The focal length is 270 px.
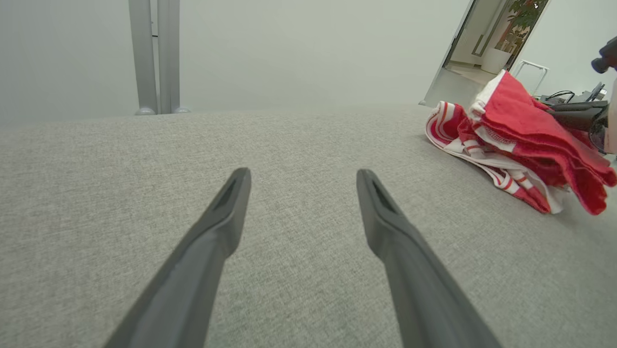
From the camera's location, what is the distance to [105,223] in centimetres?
13.9

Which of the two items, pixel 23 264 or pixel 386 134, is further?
pixel 386 134

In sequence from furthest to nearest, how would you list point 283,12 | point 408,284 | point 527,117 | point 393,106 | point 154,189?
point 283,12
point 393,106
point 527,117
point 154,189
point 408,284

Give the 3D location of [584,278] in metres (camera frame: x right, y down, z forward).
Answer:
(0.222, 0.084, 0.214)

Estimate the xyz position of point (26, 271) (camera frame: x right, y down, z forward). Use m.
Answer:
(-0.128, 0.045, 0.109)

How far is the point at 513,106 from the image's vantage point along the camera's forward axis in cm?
29.3

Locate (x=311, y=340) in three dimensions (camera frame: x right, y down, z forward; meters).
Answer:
(0.001, 0.075, 0.121)

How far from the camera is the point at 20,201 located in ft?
0.447

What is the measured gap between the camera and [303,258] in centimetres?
15.4

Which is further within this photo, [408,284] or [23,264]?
[23,264]

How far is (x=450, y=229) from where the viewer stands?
0.212 m

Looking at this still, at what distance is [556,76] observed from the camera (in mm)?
2657

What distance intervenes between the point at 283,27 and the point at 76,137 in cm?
50.9

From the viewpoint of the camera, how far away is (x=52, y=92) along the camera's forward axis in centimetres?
41.6

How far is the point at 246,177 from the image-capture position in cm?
9.9

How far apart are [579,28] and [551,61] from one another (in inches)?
15.61

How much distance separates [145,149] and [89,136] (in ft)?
0.169

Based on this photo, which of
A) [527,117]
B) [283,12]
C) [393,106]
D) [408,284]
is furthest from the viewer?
[283,12]

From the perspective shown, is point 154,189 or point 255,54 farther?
point 255,54

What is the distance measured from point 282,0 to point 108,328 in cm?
62.4

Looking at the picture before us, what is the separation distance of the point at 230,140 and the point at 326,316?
17.4 centimetres

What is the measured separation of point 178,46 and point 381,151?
44.4 centimetres

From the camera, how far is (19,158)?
0.539 ft
